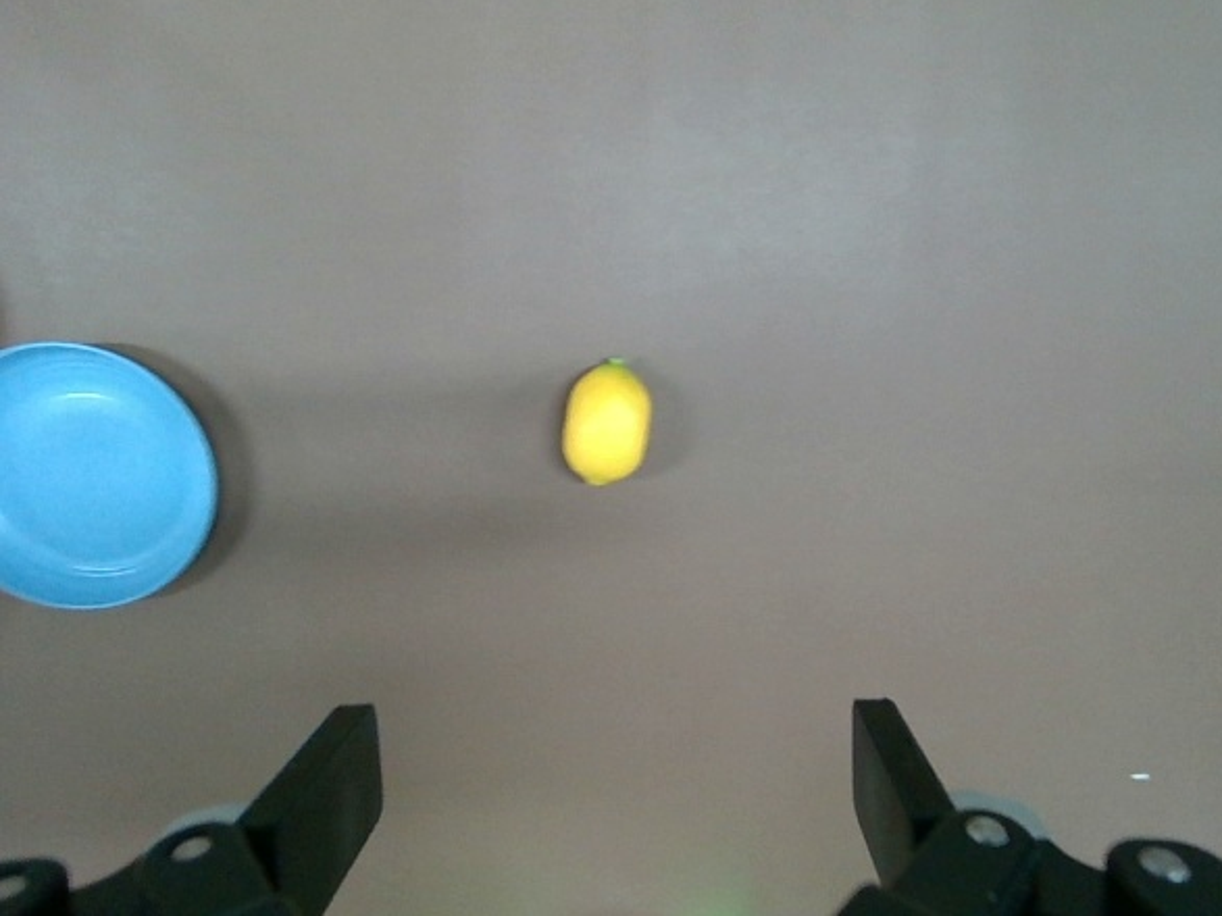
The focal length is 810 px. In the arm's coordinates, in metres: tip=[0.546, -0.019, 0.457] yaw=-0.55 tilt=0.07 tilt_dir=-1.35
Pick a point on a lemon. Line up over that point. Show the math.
Lemon: at (608, 415)
Where the gripper would land: (623, 411)
Offset right in the picture ≈ -0.010 m
Offset up in the picture ≈ -0.003 m
Picture right, in the arm's axes = (cos(yaw), sin(yaw)) = (cos(-0.55), sin(-0.55)) = (0.853, -0.523)
Picture up, in the arm's axes = (-sin(yaw), cos(yaw)) = (0.523, 0.853)
Move = offset right × picture right + offset up × picture up = -0.010 × (0.853, -0.523) + (-0.003) × (0.523, 0.853) = (-0.010, 0.003) m
Target = tip + move = (0.546, -0.019) + (-0.010, 0.003) = (0.536, -0.016) m
Distance to move = √((-0.010)² + 0.003²) = 0.010 m
Lined up before the move (within 0.02 m)? 0.010 < 0.02, so yes
